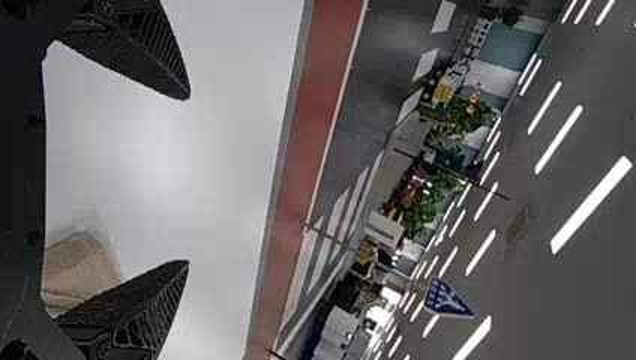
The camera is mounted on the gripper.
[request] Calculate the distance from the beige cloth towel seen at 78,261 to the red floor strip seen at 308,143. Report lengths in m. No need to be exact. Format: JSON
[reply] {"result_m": 2.7}
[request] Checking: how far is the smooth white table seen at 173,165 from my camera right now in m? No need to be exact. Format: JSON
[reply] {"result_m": 0.4}
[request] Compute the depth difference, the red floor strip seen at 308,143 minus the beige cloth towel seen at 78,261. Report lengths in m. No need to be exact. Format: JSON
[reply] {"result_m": 2.7}
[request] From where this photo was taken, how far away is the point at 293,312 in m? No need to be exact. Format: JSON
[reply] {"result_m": 5.6}
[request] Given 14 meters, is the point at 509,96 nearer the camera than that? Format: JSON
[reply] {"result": true}
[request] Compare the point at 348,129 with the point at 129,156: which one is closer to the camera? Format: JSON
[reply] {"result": "point at 129,156"}
